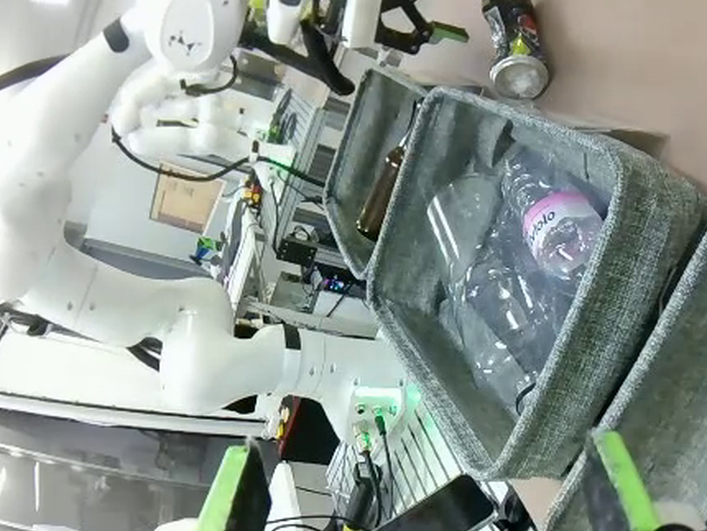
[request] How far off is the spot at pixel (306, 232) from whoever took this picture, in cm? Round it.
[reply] Approx. 235 centimeters
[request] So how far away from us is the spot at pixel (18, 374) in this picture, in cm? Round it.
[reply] Approx. 305 centimeters
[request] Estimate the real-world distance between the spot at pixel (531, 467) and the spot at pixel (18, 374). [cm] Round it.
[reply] Approx. 344 centimeters
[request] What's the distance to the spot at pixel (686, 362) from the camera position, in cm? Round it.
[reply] Approx. 26 centimeters
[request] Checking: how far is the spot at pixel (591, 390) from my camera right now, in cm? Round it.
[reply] Approx. 32 centimeters
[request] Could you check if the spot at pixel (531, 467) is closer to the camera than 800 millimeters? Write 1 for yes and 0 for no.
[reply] 1
